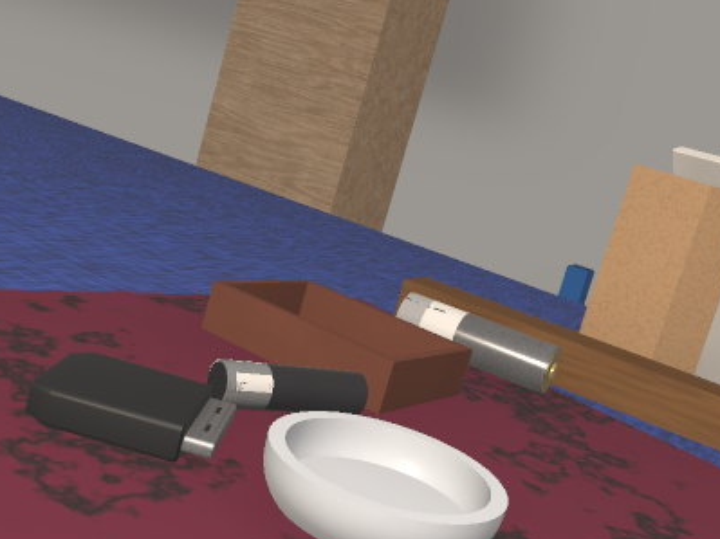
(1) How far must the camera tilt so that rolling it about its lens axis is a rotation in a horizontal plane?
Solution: 80 deg
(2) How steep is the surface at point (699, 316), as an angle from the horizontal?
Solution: 90 deg
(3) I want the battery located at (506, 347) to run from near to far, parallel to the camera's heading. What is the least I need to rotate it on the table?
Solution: 66 deg
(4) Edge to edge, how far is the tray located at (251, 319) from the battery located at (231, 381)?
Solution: 9 millimeters
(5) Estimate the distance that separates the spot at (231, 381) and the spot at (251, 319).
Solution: 72 millimeters
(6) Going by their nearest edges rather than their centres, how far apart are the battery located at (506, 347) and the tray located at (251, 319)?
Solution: 34 millimeters
